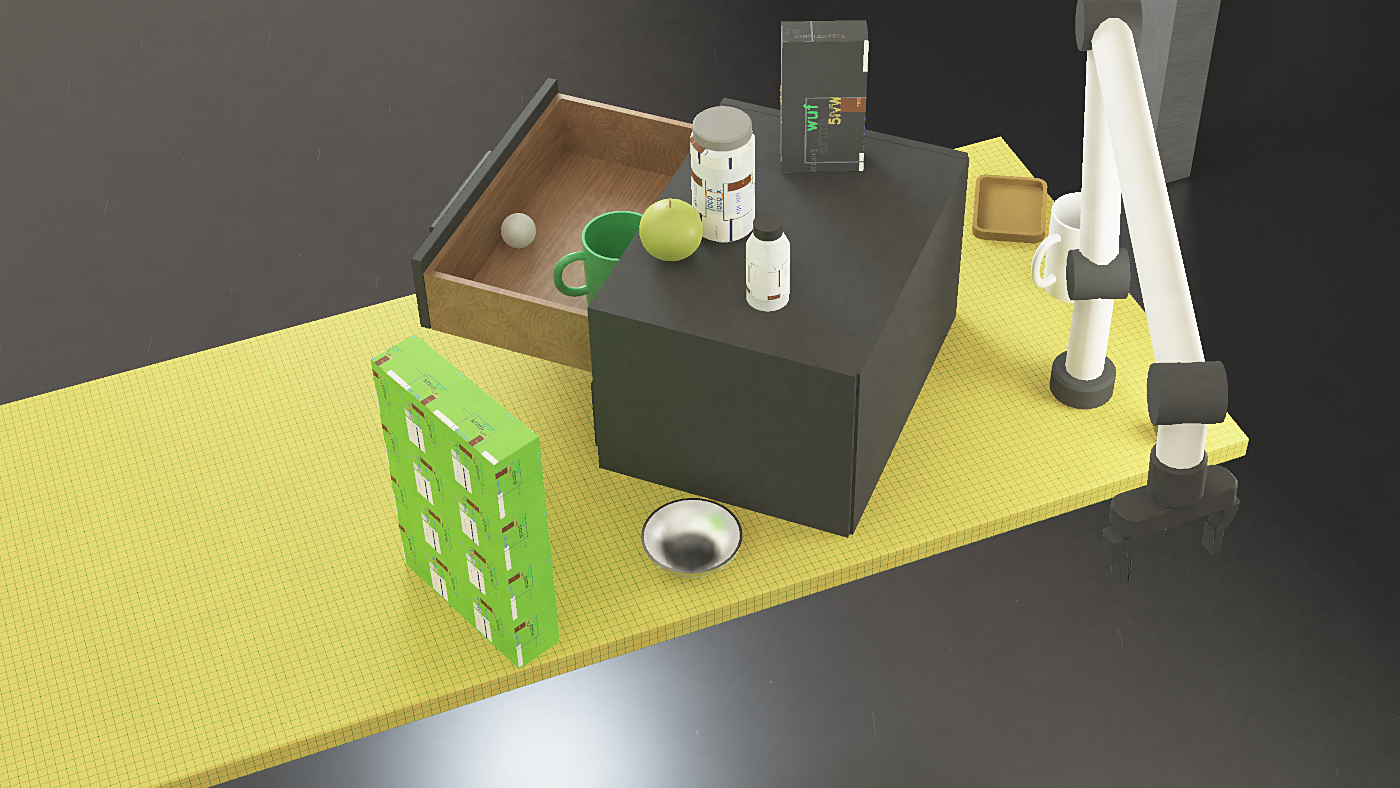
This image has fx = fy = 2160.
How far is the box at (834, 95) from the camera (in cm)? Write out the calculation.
Physical span: about 9.0 cm
Opposite edges: (781, 95), (865, 96)
Span in pixels = sqrt((865 - 781)^2 + (96 - 95)^2) = 84 px
Depth = focal length * physical span / span in pixels = 2160 * 9.0 / 84 = 231.4 cm
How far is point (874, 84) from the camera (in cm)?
412.4
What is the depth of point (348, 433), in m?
2.440
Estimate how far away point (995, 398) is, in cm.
246.1
